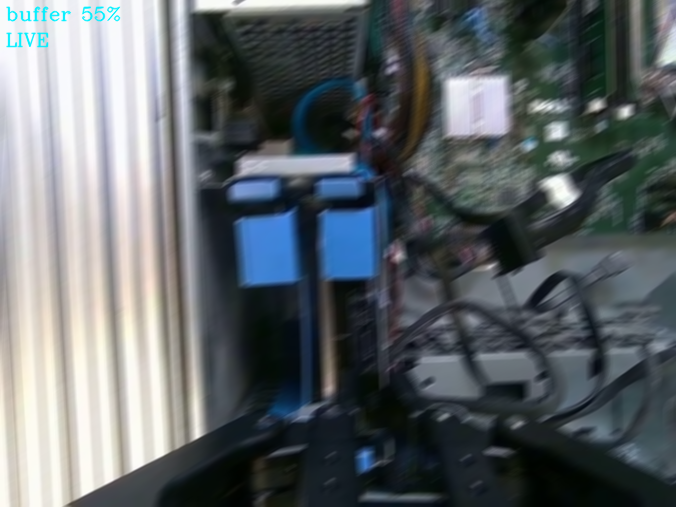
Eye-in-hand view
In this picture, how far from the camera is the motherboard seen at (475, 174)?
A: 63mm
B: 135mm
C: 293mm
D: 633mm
C
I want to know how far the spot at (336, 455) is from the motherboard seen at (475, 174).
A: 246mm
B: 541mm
A
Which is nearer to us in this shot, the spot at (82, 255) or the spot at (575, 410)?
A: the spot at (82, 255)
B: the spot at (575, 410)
B
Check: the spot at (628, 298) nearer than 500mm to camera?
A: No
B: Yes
B
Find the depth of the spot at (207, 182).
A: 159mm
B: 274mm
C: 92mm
A
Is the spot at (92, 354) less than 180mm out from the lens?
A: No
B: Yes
A
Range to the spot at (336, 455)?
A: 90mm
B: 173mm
A
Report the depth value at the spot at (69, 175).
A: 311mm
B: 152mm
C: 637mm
A
